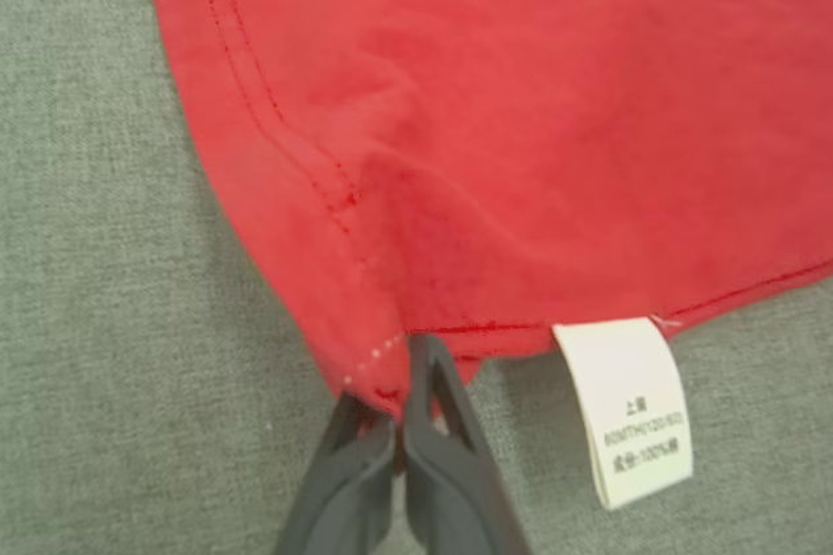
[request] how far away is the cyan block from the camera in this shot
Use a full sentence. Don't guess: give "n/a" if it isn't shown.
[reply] n/a
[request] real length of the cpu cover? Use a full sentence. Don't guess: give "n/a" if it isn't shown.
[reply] n/a
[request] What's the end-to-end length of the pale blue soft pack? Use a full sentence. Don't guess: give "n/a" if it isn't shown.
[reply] n/a
